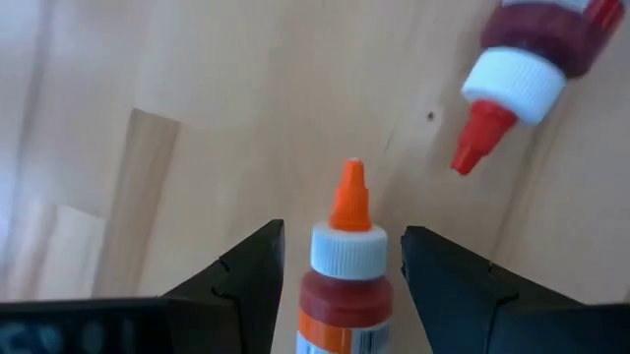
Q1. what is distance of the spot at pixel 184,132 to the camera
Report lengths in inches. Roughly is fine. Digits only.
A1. 5

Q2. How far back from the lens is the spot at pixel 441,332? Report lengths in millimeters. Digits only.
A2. 80

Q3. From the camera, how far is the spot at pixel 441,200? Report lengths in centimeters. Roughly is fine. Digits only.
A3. 13

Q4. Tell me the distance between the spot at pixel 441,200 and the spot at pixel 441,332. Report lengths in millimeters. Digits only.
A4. 61

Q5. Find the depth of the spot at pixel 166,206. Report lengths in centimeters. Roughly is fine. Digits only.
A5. 14

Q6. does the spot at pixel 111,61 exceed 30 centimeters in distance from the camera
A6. No

